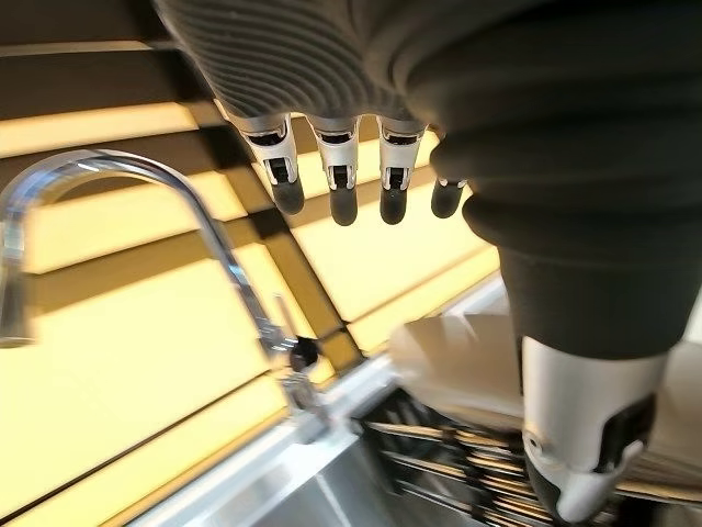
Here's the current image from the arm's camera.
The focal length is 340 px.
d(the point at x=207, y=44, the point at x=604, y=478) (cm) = 14
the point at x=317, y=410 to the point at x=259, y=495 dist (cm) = 9
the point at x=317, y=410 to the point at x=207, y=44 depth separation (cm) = 30
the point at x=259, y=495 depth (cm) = 32
